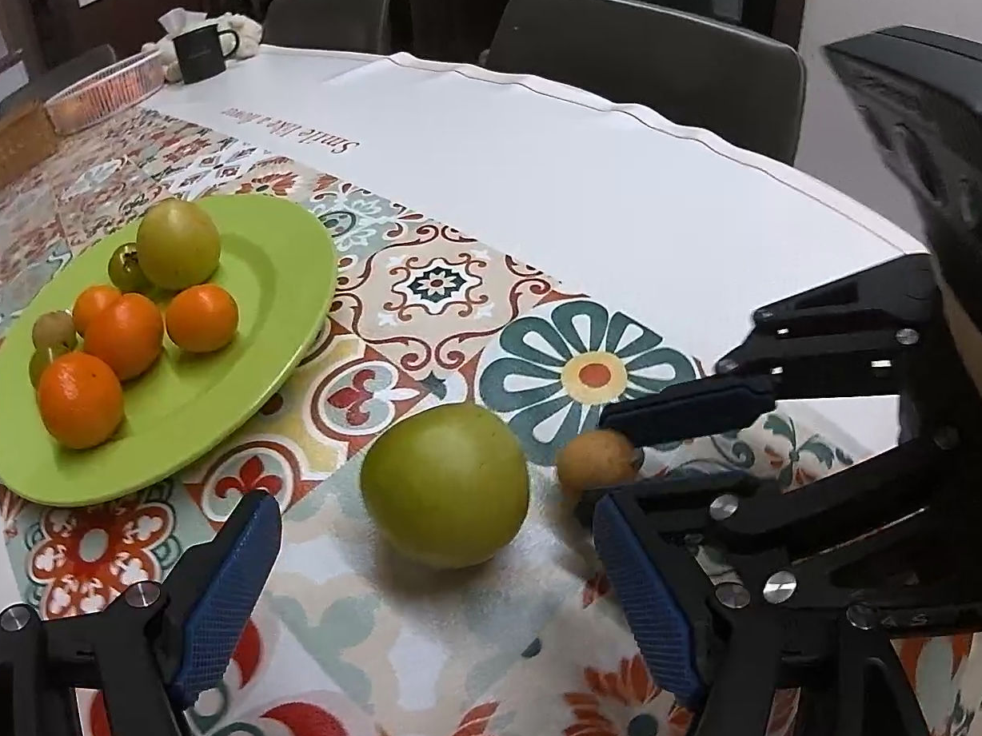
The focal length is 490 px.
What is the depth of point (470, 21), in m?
1.884
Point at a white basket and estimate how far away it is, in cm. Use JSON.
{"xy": [129, 81], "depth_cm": 61.2}
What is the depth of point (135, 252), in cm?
23.9
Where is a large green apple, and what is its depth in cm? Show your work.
Pixel: (444, 479)
Opposite edges: (384, 534), (515, 437)
Span in the image = √((515 − 384)² + (534 − 437)²) = 163 px
Real span ≈ 4.5 cm
Depth = focal length × real span / span in the image = 490 × 4.5 / 163 = 13.5 cm
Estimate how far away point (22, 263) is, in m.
0.320
